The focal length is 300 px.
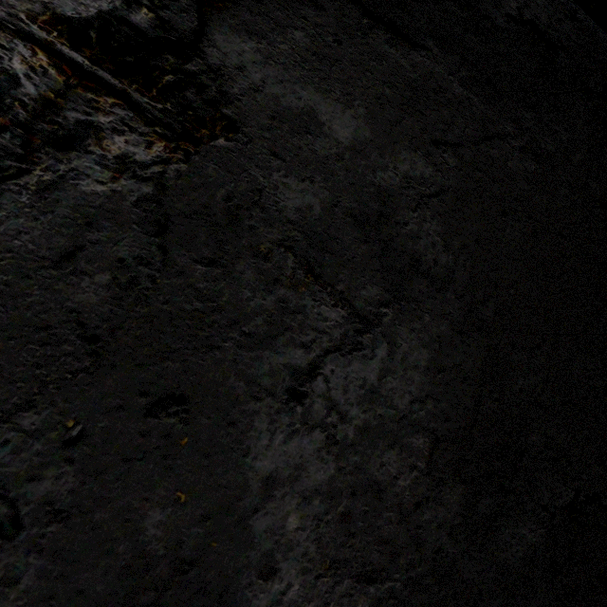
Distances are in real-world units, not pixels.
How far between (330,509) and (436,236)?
127 cm

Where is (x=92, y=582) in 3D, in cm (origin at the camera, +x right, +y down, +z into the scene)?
(-58, 77, 84)

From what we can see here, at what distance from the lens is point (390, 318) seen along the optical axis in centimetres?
131

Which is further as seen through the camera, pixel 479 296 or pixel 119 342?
pixel 479 296

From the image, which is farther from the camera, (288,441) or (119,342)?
(288,441)

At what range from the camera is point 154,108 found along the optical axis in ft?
3.79

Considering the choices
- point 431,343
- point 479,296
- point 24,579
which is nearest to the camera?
point 24,579

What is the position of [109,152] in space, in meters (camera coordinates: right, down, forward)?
(-0.69, -0.53, 1.07)

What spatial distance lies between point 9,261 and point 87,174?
0.37 metres

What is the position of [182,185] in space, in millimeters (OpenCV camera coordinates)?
(-452, -441, 1135)

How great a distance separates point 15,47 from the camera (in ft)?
3.41

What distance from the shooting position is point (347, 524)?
1.09 m

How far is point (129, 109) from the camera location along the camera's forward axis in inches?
44.3

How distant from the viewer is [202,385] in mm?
1023

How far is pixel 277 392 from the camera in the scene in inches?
43.3

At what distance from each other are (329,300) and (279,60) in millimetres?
1134

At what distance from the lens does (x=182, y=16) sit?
4.18ft

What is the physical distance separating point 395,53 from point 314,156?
895mm

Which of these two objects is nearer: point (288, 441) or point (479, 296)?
point (288, 441)

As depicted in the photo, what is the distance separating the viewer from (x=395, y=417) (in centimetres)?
123

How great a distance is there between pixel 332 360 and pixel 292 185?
0.75 m

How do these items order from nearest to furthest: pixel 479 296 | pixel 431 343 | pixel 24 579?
pixel 24 579, pixel 431 343, pixel 479 296

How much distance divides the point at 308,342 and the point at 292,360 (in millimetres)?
94
